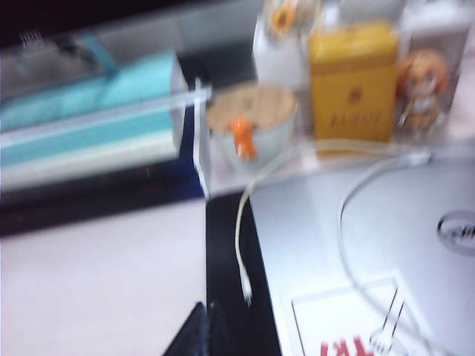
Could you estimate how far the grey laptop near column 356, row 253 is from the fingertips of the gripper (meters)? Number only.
0.207

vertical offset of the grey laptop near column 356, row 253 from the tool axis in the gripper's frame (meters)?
down 0.115

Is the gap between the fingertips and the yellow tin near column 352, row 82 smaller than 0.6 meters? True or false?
true

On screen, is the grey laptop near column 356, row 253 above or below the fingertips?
above

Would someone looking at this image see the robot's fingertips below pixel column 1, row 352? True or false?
false

